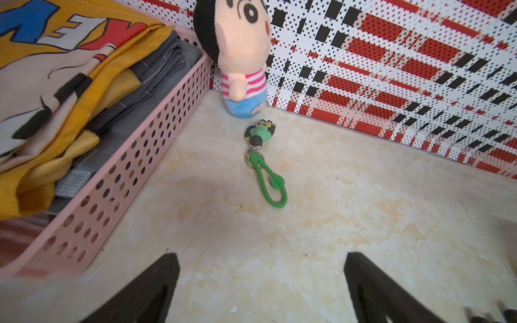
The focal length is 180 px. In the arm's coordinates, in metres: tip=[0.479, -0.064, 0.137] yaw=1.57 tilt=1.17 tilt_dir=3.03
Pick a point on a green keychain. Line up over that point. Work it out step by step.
Green keychain: at (268, 173)
Spot straight below the gripper: (230, 289)
Gap right in the image ≈ 0.043 m
Gap up in the image ≈ 0.139 m
Image right, in the arm's axes = (cos(yaw), sin(yaw)) = (cos(1.57), sin(1.57)) = (0.001, 1.000)
Image up, in the arm's axes = (-sin(yaw), cos(yaw)) = (-1.000, 0.001)
Move = gap right × image right + gap up × image up = 0.043 × (0.001, 1.000) + 0.139 × (-1.000, 0.001) = (-0.139, 0.043) m
New position = tip + move = (0.479, -0.064) + (-0.139, 0.043) = (0.340, -0.021) m
Distance to move = √((-0.139)² + 0.043²) = 0.145 m
Lined up already (within 0.02 m)? 0.145 ≥ 0.02, so no
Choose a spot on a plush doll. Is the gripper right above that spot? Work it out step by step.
Plush doll: at (237, 56)
Spot straight below the gripper: (230, 289)
Gap right in the image ≈ -0.029 m (measured parallel to the ground, though from here the point appears right of the landing spot)
Gap up in the image ≈ 0.228 m
Image right, in the arm's axes = (cos(yaw), sin(yaw)) = (cos(1.57), sin(1.57)) = (0.001, 1.000)
Image up, in the arm's axes = (-sin(yaw), cos(yaw)) = (-1.000, 0.001)
Move = gap right × image right + gap up × image up = -0.029 × (0.001, 1.000) + 0.228 × (-1.000, 0.001) = (-0.228, -0.029) m
New position = tip + move = (0.479, -0.064) + (-0.228, -0.029) = (0.251, -0.093) m
Distance to move = √((-0.228)² + (-0.029)²) = 0.230 m
Lined up (within 0.02 m)? 0.230 ≥ 0.02, so no
